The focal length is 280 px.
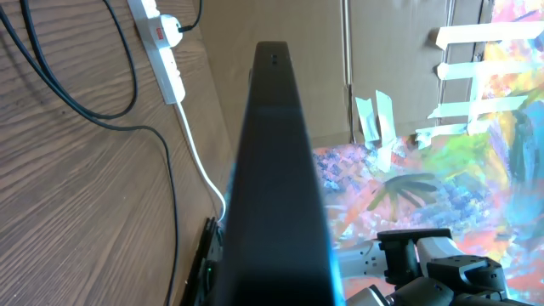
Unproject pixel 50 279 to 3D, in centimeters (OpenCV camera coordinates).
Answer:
(-19.8, 11.2, 24.4)

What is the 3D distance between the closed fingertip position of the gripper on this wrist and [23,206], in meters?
0.249

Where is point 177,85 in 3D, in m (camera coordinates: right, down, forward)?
(-0.184, -0.131, 0.530)

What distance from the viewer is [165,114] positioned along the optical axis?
51.8 centimetres

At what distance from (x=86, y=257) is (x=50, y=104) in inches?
6.33

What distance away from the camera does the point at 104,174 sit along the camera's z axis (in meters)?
0.333

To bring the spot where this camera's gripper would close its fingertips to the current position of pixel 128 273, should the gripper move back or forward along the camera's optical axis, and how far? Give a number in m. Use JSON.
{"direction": "back", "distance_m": 0.029}

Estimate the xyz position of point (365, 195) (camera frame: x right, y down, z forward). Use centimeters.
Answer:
(37.9, 17.0, 113.2)

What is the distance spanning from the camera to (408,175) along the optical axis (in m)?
1.084

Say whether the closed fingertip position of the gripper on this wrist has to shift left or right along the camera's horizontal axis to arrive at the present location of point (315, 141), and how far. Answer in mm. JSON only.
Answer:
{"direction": "right", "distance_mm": 158}

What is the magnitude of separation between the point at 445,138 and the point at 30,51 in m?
1.149

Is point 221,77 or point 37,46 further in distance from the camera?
point 221,77

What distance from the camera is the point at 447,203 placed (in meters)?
1.145

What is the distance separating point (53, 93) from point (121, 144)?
11.1 cm

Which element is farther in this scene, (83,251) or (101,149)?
(101,149)

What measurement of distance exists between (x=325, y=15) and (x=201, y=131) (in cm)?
50.4

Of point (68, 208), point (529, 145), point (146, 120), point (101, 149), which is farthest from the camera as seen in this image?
point (529, 145)

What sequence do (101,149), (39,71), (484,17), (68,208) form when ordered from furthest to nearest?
(484,17)
(101,149)
(68,208)
(39,71)

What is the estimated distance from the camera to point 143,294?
72 millimetres

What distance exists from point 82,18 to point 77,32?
27mm

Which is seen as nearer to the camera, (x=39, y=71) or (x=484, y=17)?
(x=39, y=71)

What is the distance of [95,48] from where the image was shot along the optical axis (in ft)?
1.144

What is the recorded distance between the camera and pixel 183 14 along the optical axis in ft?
2.316

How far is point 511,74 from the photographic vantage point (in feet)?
2.976

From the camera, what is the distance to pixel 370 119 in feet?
3.190

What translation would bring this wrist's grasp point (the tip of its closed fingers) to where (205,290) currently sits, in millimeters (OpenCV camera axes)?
(-123, 217, 408)

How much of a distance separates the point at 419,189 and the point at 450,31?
59.4 centimetres
